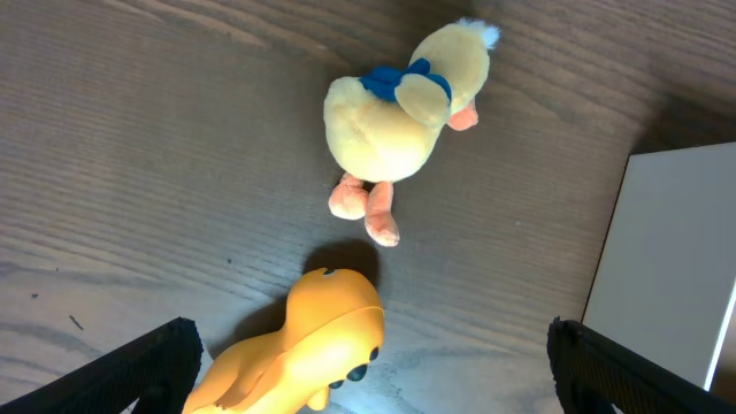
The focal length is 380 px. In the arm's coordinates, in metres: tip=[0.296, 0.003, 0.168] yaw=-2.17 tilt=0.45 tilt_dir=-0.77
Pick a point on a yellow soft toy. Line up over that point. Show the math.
Yellow soft toy: pixel (392, 107)
Spot straight below the gripper: (350, 250)
Error right in the image ≈ 0.021 m
Error up in the image ≈ 0.088 m
Image right, in the arm's axes = (cos(yaw), sin(yaw)) = (cos(-2.17), sin(-2.17)) = (-0.564, -0.826)
Image up, in the arm's axes = (-sin(yaw), cos(yaw)) = (0.826, -0.564)
Move = error right × image right + error up × image up = 0.021 × (-0.564, -0.826) + 0.088 × (0.826, -0.564) = (0.061, -0.067) m
Target = tip + move = (0.296, 0.003) + (0.061, -0.067) = (0.357, -0.064) m
Length of the move = √(0.061² + (-0.067)²) = 0.091 m
Lined up before moving (within 0.02 m)? 0.091 ≥ 0.02, so no
